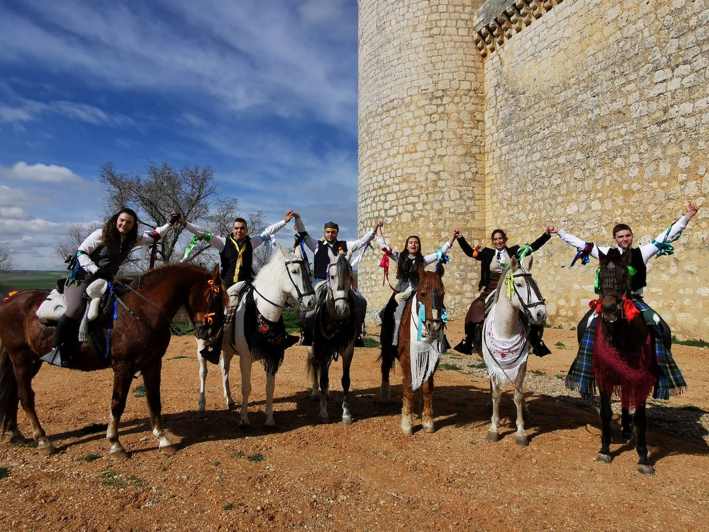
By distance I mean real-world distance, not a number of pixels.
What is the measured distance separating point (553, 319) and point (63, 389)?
11.7 metres

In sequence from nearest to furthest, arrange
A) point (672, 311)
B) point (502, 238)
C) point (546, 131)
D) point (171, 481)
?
point (171, 481)
point (502, 238)
point (672, 311)
point (546, 131)

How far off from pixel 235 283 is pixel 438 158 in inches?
407

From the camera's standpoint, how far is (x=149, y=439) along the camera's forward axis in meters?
4.42

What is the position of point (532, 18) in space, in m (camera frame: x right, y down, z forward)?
(5.32, -7.42, 12.29)

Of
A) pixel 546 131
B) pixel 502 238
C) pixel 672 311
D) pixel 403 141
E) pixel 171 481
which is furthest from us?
pixel 403 141

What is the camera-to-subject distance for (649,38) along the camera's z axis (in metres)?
8.97

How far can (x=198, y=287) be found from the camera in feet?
14.0

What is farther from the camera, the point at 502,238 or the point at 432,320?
the point at 502,238

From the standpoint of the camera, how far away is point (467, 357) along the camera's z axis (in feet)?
32.2

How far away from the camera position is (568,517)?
118 inches

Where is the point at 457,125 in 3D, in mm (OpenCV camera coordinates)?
(3478, -4719, 13797)

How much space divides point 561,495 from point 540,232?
385 inches

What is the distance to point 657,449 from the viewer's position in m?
4.16

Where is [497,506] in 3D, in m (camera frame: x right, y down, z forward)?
(1.10, 1.85, 3.16)

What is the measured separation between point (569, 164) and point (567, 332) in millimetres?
4525

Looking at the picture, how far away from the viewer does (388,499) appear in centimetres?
327

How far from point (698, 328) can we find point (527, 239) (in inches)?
194

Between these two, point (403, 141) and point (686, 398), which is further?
point (403, 141)

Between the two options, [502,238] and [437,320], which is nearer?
[437,320]

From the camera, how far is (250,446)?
4277 mm

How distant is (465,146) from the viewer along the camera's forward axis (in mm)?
13812

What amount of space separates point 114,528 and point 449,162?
1311 centimetres
